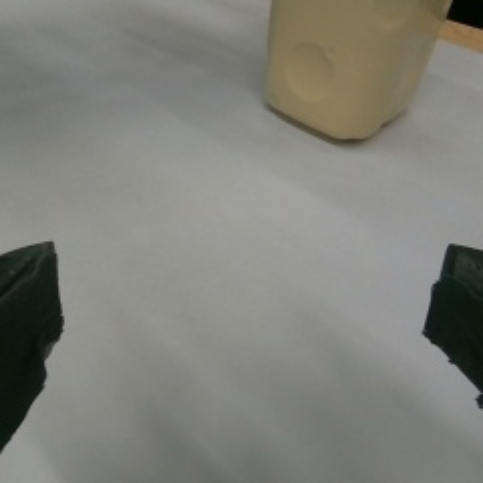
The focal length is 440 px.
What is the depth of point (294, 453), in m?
0.156
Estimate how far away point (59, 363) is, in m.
0.180
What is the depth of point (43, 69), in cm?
34.2
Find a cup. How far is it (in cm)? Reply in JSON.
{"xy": [349, 61], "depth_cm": 23.1}
